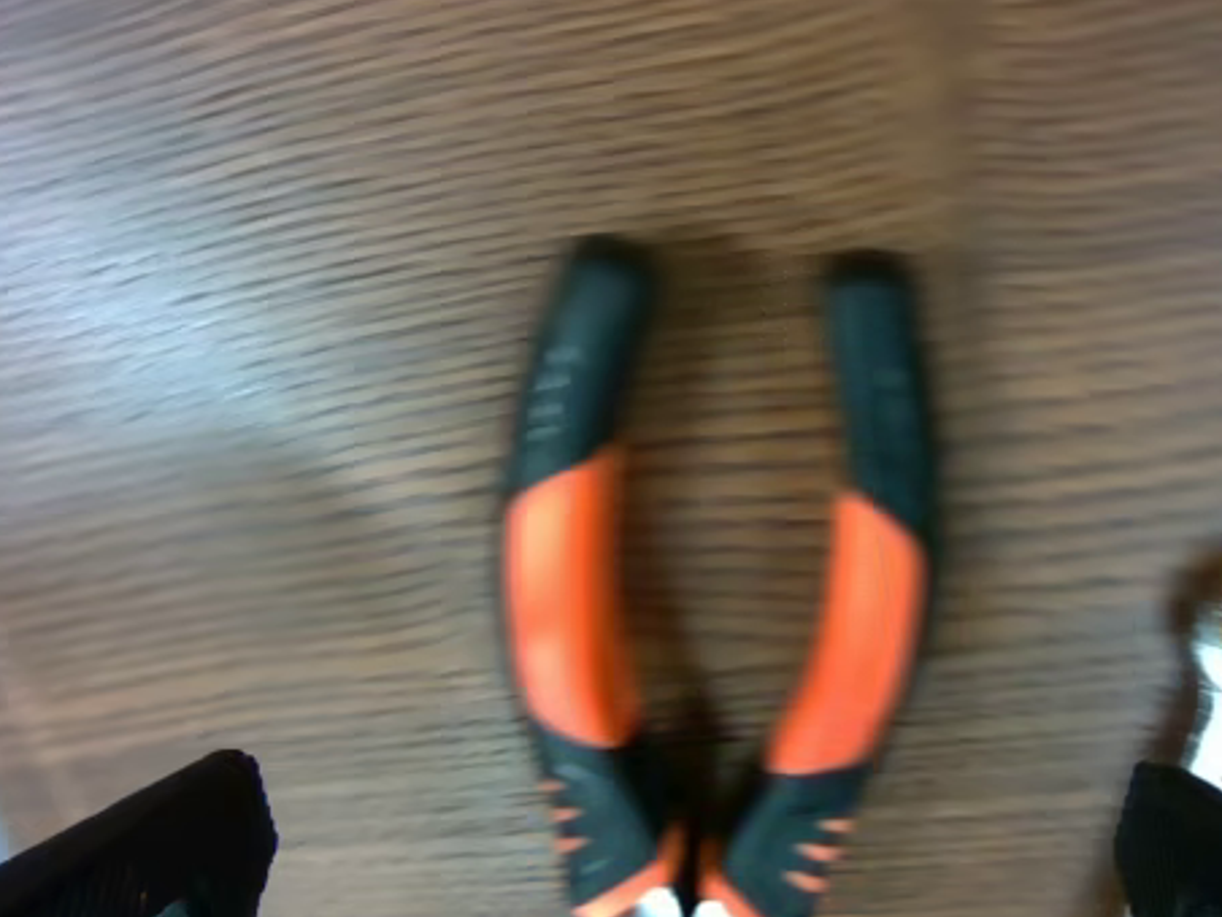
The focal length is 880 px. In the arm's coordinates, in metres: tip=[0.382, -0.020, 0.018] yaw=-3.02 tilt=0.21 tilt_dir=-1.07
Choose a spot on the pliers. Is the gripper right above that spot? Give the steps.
Pliers: at (850, 645)
Going straight down, the gripper lands at: (709, 671)
Error right in the picture ≈ 0.018 m
Error up in the picture ≈ 0.013 m
Picture right, in the arm's axes = (cos(yaw), sin(yaw)) = (cos(-3.02), sin(-3.02)) = (-0.993, -0.121)
Picture up, in the arm's axes = (-sin(yaw), cos(yaw)) = (0.121, -0.993)
Move = error right × picture right + error up × picture up = 0.018 × (-0.993, -0.121) + 0.013 × (0.121, -0.993) = (-0.016, -0.015) m
New position = tip + move = (0.382, -0.020) + (-0.016, -0.015) = (0.366, -0.035) m
Length of the move = √((-0.016)² + (-0.015)²) = 0.022 m
Lined up (within 0.02 m)? 0.022 ≥ 0.02, so no
